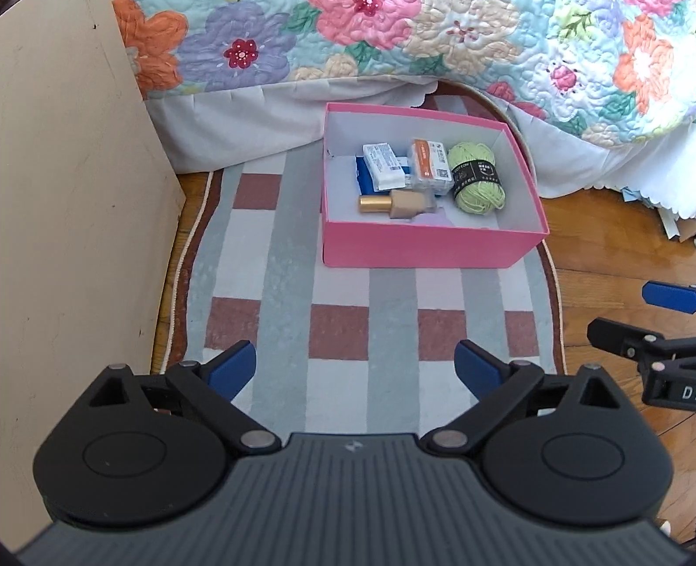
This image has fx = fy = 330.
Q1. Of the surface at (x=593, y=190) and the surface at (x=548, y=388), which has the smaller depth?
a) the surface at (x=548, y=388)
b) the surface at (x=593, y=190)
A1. a) the surface at (x=548, y=388)

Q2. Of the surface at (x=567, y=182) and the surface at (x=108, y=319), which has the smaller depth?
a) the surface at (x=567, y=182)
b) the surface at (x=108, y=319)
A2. b) the surface at (x=108, y=319)

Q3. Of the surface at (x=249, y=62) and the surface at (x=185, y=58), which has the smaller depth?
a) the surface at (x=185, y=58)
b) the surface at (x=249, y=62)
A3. a) the surface at (x=185, y=58)

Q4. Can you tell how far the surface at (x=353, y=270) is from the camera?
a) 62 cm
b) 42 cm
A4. b) 42 cm

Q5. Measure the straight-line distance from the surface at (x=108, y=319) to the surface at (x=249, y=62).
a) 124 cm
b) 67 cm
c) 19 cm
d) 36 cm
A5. d) 36 cm

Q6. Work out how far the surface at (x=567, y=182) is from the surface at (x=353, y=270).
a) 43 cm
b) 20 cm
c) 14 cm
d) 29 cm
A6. a) 43 cm

